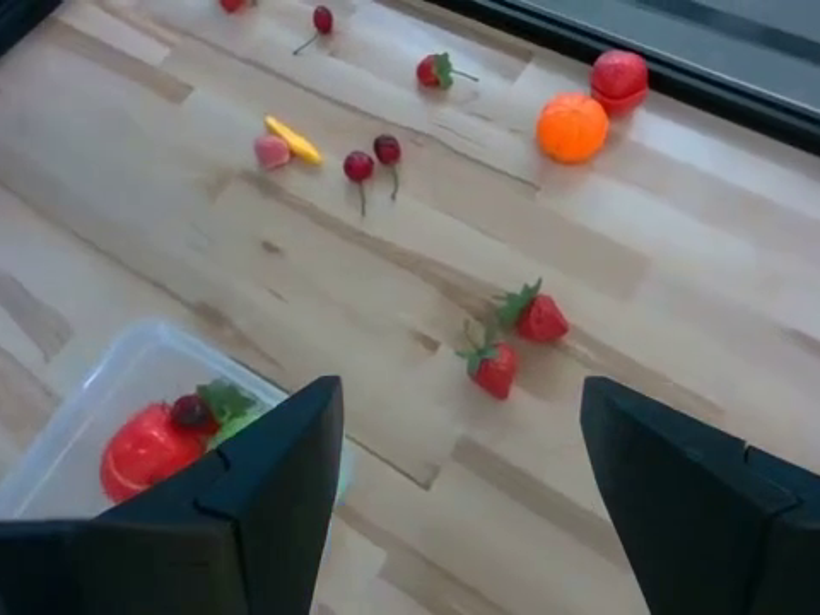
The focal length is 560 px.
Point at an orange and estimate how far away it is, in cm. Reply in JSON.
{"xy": [573, 122], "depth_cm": 40.5}
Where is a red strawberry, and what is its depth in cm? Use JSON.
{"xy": [532, 315], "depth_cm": 35.9}
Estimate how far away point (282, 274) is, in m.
0.42
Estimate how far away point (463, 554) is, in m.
0.33
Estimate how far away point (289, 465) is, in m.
0.07
